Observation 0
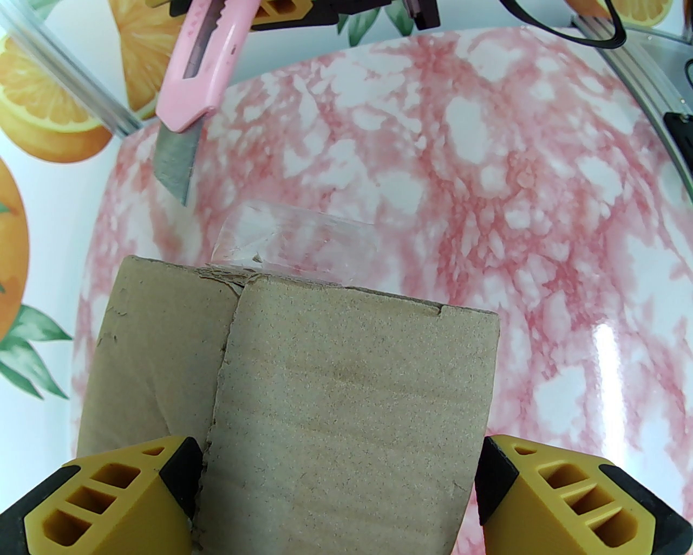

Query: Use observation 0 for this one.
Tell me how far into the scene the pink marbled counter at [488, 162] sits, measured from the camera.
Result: roughly 10.9 inches
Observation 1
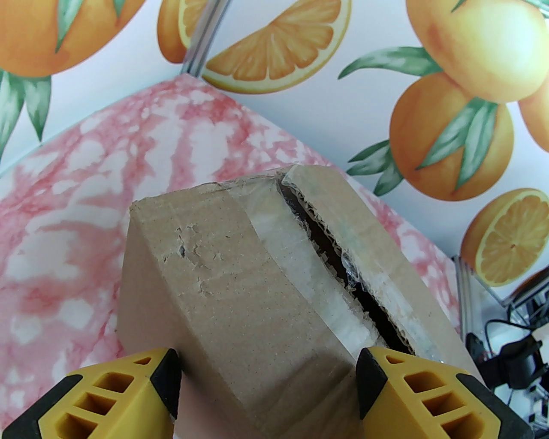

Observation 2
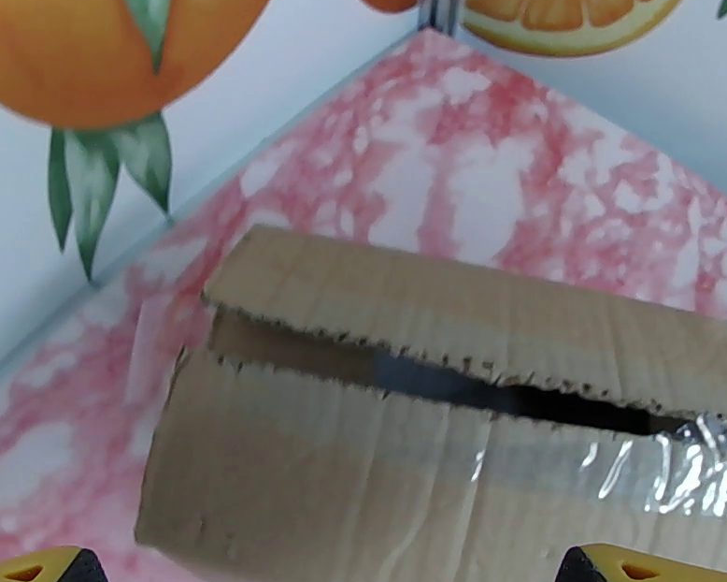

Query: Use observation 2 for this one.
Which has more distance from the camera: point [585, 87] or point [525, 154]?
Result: point [585, 87]
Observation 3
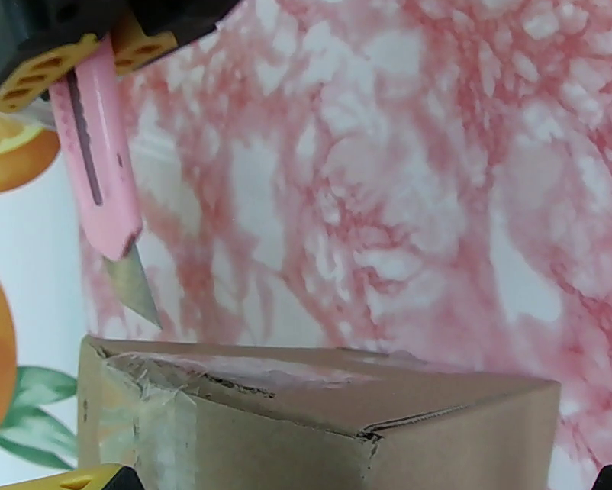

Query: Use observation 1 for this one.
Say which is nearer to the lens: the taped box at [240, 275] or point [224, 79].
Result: the taped box at [240, 275]
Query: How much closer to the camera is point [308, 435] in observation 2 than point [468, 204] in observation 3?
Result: 3.0 inches
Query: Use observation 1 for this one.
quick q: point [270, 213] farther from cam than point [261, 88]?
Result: no
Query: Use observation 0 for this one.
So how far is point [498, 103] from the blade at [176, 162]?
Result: roughly 12.4 inches
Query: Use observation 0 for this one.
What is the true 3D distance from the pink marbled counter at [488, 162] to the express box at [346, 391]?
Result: roughly 10.3 inches
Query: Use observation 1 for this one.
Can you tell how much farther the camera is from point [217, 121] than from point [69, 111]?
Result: roughly 5.5 inches
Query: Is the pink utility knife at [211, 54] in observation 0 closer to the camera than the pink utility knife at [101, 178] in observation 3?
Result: yes
